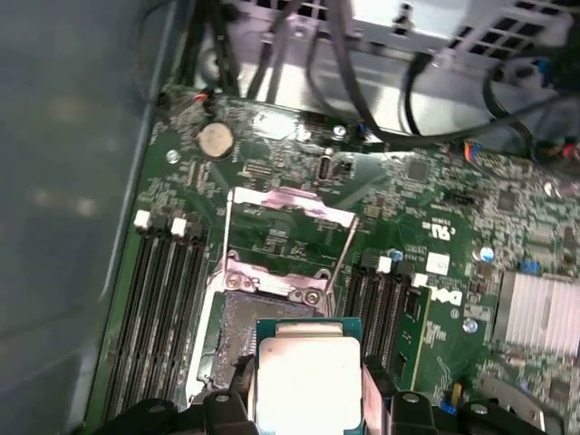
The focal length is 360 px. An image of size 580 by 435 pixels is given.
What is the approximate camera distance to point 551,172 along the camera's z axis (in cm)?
21.7

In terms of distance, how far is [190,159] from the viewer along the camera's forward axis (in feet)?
0.705

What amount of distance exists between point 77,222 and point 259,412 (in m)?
0.115

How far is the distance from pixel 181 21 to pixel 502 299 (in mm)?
263

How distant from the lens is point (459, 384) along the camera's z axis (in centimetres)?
20.4

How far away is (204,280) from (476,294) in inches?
6.42

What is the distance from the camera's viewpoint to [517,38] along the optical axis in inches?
8.14

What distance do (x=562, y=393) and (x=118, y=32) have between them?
0.312 meters

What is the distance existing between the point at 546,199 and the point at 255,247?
18.2cm

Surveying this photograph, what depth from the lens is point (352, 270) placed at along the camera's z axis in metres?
0.212

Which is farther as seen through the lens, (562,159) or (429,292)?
(562,159)

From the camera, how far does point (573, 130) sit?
0.223 m

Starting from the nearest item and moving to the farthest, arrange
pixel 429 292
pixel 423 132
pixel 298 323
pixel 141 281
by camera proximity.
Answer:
pixel 298 323 < pixel 429 292 < pixel 141 281 < pixel 423 132

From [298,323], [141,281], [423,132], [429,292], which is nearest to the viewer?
[298,323]

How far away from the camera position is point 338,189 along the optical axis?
0.711ft

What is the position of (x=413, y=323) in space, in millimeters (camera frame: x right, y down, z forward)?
(67, 55, 191)

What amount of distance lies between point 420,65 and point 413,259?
12.5 centimetres

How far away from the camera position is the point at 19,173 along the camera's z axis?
12.0cm

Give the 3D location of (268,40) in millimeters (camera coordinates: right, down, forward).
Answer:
(-13, -117, 231)

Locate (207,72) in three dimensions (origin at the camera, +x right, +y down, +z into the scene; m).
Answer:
(-0.052, -0.097, 0.234)

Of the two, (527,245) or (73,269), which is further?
(527,245)

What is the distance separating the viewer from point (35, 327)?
146 millimetres

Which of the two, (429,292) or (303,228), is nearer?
(429,292)
